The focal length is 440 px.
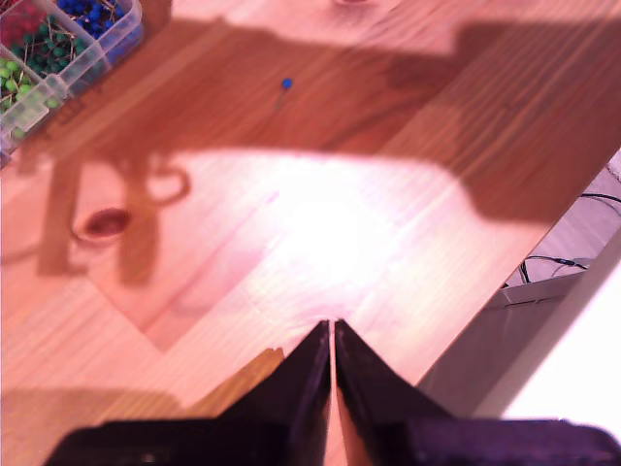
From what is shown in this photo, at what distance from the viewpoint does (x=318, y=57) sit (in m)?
0.207

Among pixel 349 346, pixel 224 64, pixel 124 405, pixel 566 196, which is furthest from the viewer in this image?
pixel 566 196

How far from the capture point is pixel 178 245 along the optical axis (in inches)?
7.20

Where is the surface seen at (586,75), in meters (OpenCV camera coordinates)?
(0.143, -0.087, 0.234)

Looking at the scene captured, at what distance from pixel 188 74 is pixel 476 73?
0.459 ft

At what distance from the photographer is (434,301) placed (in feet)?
0.655

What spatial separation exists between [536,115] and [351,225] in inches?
4.50

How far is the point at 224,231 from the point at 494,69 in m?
0.158

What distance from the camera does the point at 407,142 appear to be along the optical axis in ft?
0.686

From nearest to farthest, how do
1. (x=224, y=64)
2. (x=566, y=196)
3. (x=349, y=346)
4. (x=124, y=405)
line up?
1. (x=349, y=346)
2. (x=124, y=405)
3. (x=224, y=64)
4. (x=566, y=196)

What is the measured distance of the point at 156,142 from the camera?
0.616ft

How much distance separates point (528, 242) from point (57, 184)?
21.1 cm

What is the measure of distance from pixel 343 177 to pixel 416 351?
0.085m

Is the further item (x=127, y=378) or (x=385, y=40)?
(x=385, y=40)

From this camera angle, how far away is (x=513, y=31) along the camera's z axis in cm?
22.9

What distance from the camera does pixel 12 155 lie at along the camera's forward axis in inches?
6.95

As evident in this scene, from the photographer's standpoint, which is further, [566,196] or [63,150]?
[566,196]

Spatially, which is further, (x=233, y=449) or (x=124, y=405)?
(x=124, y=405)

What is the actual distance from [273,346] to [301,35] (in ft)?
0.468

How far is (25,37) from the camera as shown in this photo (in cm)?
17.7

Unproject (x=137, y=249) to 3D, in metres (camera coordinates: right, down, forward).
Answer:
(-0.073, 0.005, 0.180)

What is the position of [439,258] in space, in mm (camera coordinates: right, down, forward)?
(56, 9, 203)

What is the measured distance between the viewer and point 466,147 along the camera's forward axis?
0.214 metres
